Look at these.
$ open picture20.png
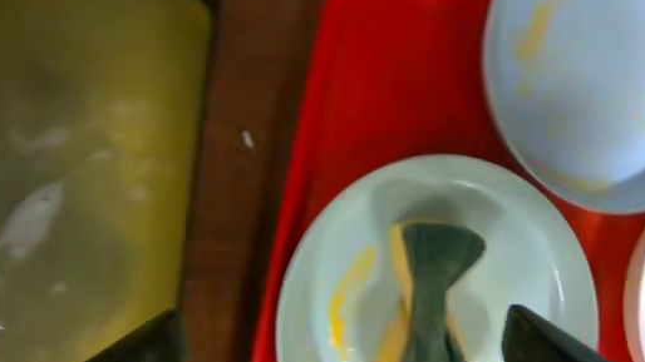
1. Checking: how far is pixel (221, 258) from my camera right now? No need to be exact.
Pixel (221, 258) appears at a camera distance of 228 millimeters.
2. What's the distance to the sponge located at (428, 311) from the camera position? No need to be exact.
The distance between the camera and the sponge located at (428, 311) comes out to 211 millimeters.
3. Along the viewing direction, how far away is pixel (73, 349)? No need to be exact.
Along the camera's viewing axis, pixel (73, 349) is 213 millimeters out.
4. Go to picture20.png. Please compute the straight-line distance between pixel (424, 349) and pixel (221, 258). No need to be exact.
Pixel (424, 349) and pixel (221, 258) are 118 millimeters apart.
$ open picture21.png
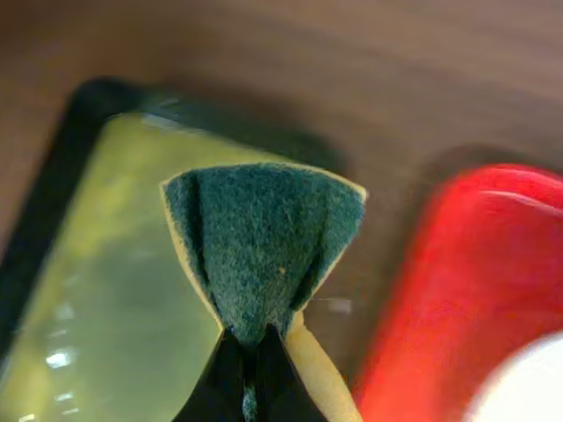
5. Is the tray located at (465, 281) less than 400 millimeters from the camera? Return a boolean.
true
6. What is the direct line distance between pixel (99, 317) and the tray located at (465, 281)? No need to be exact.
Going straight from pixel (99, 317) to the tray located at (465, 281) covers 243 millimeters.
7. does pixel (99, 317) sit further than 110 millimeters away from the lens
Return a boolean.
true
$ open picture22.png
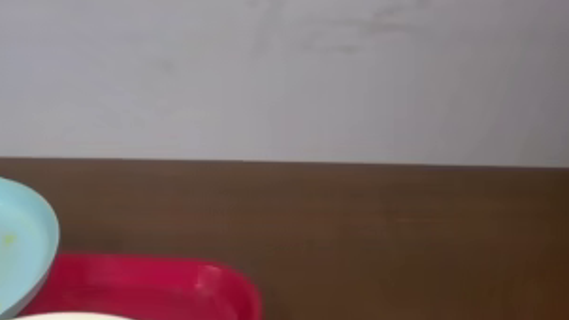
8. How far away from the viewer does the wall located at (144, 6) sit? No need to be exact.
Looking through the camera, the wall located at (144, 6) is about 572 millimeters away.
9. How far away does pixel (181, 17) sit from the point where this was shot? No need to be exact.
From the lens, pixel (181, 17) is about 580 millimeters away.
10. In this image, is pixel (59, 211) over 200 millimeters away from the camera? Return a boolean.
true
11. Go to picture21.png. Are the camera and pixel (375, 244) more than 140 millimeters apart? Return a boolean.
true
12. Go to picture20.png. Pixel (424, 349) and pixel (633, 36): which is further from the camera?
For pixel (424, 349) versus pixel (633, 36), the deeper object is pixel (633, 36).
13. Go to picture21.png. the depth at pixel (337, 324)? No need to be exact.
The depth of pixel (337, 324) is 248 millimeters.
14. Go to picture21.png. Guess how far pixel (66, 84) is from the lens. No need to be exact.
The distance between the lens and pixel (66, 84) is 289 millimeters.
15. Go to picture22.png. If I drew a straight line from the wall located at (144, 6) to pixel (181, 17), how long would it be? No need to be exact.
The direct distance between the wall located at (144, 6) and pixel (181, 17) works out to 36 millimeters.
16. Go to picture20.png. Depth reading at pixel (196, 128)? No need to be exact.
Pixel (196, 128) appears at a camera distance of 232 millimeters.
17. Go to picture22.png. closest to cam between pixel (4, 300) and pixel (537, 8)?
Of pixel (4, 300) and pixel (537, 8), the one in front from the camera's view is pixel (4, 300).
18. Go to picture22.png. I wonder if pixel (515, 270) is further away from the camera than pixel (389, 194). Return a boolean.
false
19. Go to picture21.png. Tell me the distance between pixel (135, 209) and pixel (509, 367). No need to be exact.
The actual distance between pixel (135, 209) and pixel (509, 367) is close to 262 millimeters.
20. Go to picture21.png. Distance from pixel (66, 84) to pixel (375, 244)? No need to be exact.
Pixel (375, 244) and pixel (66, 84) are 265 millimeters apart.
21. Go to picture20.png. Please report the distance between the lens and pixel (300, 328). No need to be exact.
The camera is separated from pixel (300, 328) by 219 millimeters.
